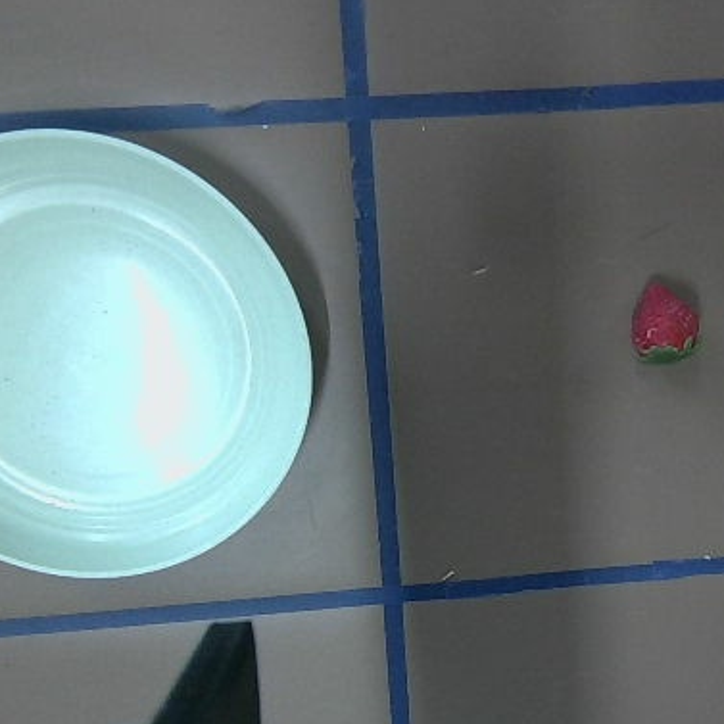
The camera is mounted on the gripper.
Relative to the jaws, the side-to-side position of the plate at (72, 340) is nineteen centimetres left.
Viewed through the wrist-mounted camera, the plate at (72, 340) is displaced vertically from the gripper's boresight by two centimetres up.
